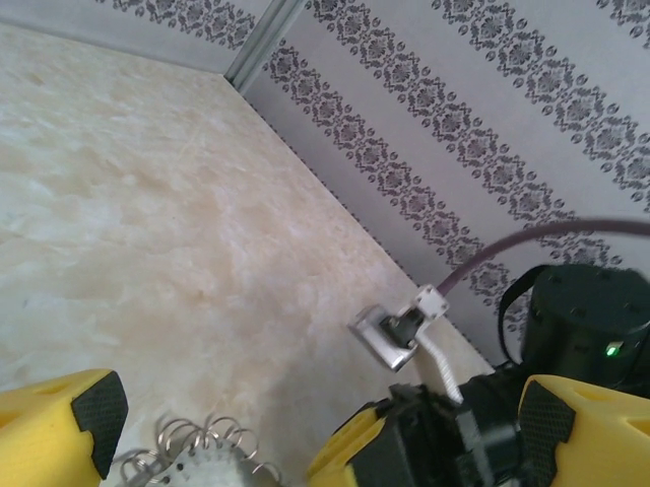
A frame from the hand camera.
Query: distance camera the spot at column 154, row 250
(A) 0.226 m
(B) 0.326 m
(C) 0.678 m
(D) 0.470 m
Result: (B) 0.326 m
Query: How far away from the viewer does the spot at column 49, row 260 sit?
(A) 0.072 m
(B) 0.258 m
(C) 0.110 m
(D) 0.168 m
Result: (B) 0.258 m
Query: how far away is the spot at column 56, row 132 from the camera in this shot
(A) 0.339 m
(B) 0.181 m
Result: (A) 0.339 m
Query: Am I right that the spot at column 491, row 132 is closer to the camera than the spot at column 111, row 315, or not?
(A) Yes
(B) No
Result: (B) No
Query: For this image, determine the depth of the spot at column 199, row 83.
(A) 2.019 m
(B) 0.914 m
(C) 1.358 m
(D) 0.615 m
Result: (D) 0.615 m
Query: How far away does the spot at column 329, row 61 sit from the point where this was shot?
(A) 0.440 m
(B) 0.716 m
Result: (B) 0.716 m
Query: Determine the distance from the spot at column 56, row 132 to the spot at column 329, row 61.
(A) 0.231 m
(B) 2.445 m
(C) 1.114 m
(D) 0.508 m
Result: (D) 0.508 m
